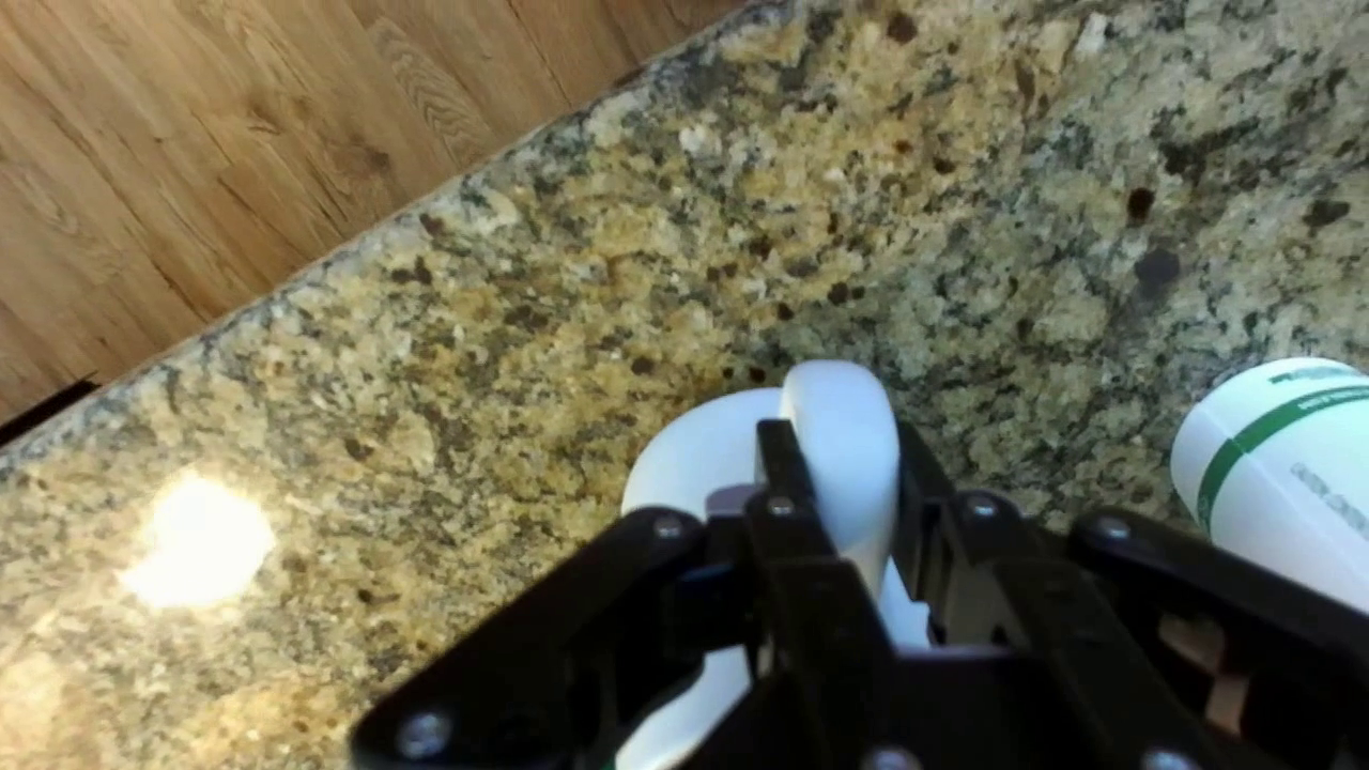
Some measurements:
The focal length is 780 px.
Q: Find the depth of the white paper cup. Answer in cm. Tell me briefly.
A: Roughly 20 cm.
